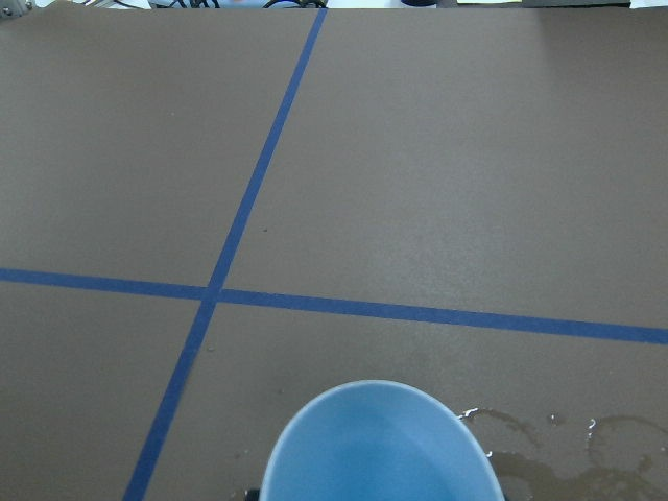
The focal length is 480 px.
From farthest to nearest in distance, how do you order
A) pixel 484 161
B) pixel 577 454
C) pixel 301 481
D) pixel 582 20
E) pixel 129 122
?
pixel 582 20, pixel 129 122, pixel 484 161, pixel 577 454, pixel 301 481

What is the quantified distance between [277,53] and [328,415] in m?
0.41

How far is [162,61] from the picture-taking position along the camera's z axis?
0.49 meters

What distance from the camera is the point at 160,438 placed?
248mm

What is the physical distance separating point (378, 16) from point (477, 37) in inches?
4.39

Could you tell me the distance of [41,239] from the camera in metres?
0.34

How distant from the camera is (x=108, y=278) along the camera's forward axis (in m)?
0.32

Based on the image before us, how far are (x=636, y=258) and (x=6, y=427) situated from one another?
377mm

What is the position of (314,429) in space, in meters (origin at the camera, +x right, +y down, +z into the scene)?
(-0.007, 0.063, 0.168)

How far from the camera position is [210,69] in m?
0.48

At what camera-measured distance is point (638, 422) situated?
9.33 inches

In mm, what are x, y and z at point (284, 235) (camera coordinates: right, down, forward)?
(-34, -9, 332)

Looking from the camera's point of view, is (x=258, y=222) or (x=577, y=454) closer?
(x=577, y=454)

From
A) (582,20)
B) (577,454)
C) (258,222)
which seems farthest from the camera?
(582,20)

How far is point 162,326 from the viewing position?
0.957 ft

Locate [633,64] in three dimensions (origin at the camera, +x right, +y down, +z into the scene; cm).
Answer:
(27.0, -16.7, 43.3)

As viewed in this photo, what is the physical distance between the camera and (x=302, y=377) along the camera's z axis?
0.867ft

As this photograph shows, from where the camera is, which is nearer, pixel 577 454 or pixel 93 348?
pixel 577 454

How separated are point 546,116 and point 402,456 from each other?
1.055 ft

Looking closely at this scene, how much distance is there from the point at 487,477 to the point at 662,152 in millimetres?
312

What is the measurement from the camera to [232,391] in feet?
0.86

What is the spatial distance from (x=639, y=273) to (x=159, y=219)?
0.32m

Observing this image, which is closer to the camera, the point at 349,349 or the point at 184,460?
the point at 184,460
